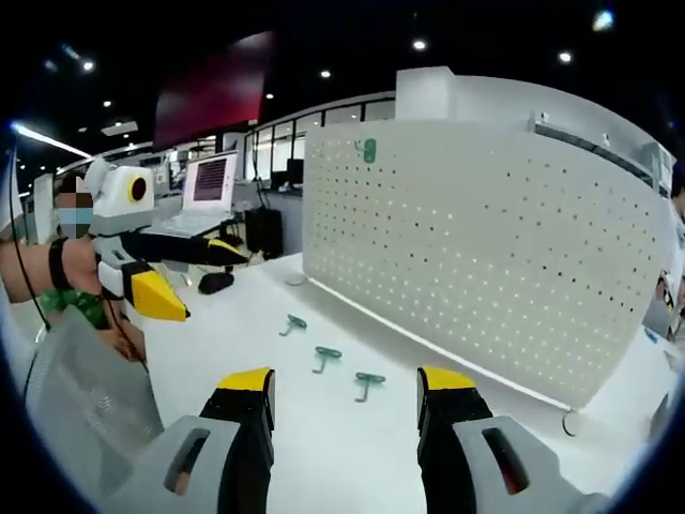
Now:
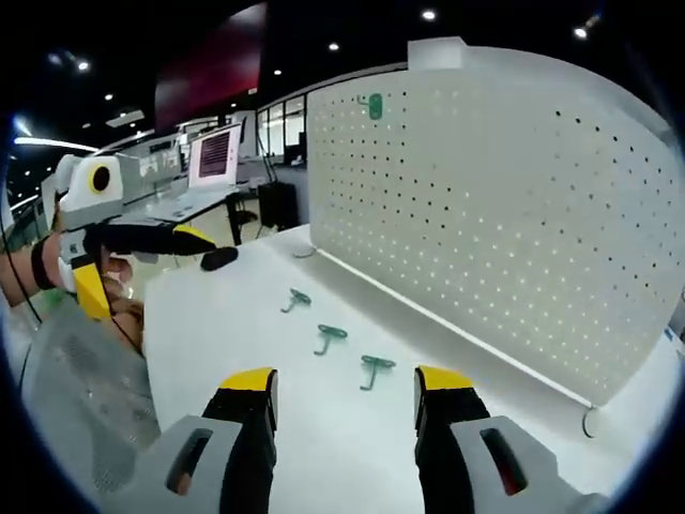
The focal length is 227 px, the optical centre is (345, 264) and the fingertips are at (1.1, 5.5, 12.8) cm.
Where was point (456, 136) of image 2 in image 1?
[439, 181]
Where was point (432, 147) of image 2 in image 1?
[418, 190]
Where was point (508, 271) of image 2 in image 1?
[483, 297]
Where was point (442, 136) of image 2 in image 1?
[427, 181]
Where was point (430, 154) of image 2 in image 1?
[416, 195]
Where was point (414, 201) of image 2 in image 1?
[400, 238]
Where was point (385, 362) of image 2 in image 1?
[376, 378]
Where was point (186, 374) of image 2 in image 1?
[192, 389]
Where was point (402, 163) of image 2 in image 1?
[391, 203]
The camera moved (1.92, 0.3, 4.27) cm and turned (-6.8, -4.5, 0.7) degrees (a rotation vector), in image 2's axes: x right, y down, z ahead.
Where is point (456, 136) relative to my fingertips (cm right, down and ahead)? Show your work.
Same point in image 1: (439, 181)
Lens distortion: too large to triangulate
Depth ≈ 21.9 cm
Right of the camera ≈ 13.4 cm
Down from the camera ≈ -15.6 cm
From the fingertips = (right, down, depth) - fingertips = (13.4, -15.6, 21.9) - (1.1, 5.5, 12.8) = (12.3, -21.1, 9.1) cm
Between the fingers? no
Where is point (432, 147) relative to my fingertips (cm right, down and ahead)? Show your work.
Same point in image 1: (418, 190)
Lens distortion: too large to triangulate
Depth ≈ 24.9 cm
Right of the camera ≈ 11.2 cm
Down from the camera ≈ -15.2 cm
From the fingertips = (right, down, depth) - fingertips = (11.2, -15.2, 24.9) - (1.1, 5.5, 12.8) = (10.1, -20.7, 12.1) cm
Between the fingers? no
